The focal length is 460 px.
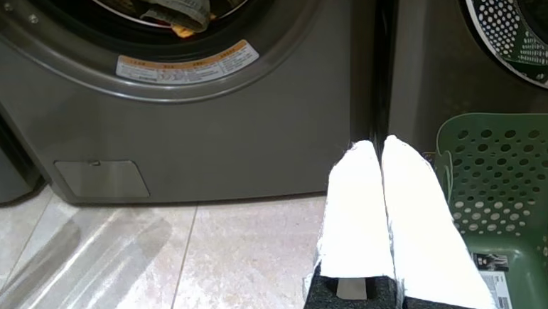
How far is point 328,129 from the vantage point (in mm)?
881

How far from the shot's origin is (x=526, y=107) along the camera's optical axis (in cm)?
75.6

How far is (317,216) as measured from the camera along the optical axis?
3.212 ft

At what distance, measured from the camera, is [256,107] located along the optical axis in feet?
2.762

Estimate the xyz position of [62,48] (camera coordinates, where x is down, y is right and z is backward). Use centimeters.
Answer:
(-17.4, -34.1, -81.2)

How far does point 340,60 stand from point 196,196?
44.9cm

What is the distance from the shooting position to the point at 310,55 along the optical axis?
76.5 centimetres

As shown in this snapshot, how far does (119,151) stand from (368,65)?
503 mm

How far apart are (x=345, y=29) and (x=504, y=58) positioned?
0.258m

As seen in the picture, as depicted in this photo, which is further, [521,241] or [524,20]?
[521,241]

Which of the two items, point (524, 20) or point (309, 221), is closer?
point (524, 20)

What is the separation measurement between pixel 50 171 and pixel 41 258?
17.8 centimetres

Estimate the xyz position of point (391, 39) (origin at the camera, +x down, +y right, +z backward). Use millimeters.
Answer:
(-189, 195, -737)

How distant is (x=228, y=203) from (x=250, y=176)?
108 mm

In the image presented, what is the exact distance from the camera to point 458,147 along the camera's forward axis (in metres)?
0.713

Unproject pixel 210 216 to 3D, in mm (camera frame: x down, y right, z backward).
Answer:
(134, -133, -1021)

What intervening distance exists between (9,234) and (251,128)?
0.596 metres

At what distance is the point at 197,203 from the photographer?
105.3cm

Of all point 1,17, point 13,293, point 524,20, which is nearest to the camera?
point 524,20

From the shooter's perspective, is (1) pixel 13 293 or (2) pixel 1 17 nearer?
(2) pixel 1 17

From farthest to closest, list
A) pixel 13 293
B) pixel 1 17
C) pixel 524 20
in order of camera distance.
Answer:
pixel 13 293 → pixel 1 17 → pixel 524 20

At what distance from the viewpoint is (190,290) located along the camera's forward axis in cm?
89.6

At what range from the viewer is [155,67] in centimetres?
82.7
